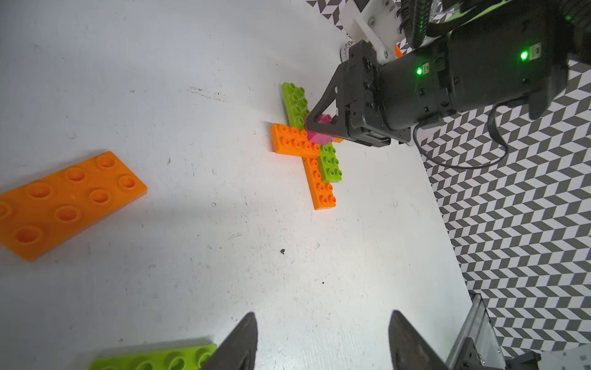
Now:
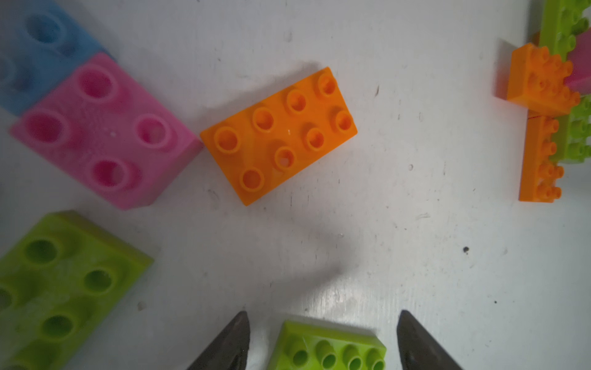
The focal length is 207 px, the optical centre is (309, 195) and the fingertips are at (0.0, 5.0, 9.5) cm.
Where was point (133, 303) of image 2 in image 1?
out of view
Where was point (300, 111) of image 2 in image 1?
[80, 181]
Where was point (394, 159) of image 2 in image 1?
[196, 201]
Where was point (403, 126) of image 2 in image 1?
[199, 179]
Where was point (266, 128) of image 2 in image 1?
[42, 196]
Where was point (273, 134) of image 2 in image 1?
[53, 200]
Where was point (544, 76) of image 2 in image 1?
[291, 137]
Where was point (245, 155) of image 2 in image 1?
[18, 219]
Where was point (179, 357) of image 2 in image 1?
out of view
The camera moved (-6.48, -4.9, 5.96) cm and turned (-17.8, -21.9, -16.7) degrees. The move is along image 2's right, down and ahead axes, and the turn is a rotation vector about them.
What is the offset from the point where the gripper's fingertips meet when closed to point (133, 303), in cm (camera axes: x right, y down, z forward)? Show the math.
In image 1: out of view, so can't triangulate
Estimated depth: about 8.2 cm
Right of the camera: about -7.0 cm
Down from the camera: about 4.0 cm
From the fingertips = (right, down, depth) - fingertips = (-7.0, 4.0, 8.2) - (0.0, 5.0, 9.5) = (-7.0, -1.0, -1.3) cm
Is that point where the fingertips would close? no
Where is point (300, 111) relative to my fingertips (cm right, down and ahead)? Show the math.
In image 1: (80, 181)
Lens distortion: small
With the camera's turn undone = (80, 181) rotated by (17.8, 21.9, 16.7) degrees = (213, 80)
Disparity in x = 213 - 300 = -87 px
Pixels from centre = 213 - 309 = -96 px
Depth = (focal length * move right - pixels from centre * move ahead) / disparity = (207 * (-6.48) - (-96) * 5.96) / (-87) = (-1341.36 - (-572.16)) / (-87) = -769.2 / (-87) = 8.8 cm
Right of the camera: about -0.4 cm
Down from the camera: about -3.4 cm
From the fingertips = (right, down, depth) - fingertips = (-0.4, -3.4, 8.8) - (0.0, 5.0, 9.5) = (-0.4, -8.4, -0.7) cm
Is that point where the fingertips would close? no
